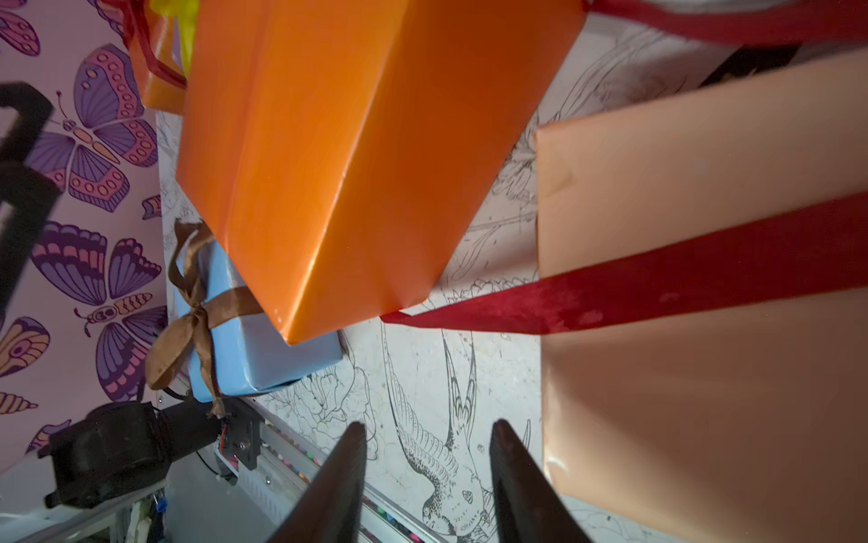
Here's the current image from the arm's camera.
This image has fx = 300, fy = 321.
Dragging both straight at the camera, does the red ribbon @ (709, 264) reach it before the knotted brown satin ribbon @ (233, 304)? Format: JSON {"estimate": "yes"}
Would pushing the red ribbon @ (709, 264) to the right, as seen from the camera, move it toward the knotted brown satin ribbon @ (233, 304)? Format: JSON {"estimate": "no"}
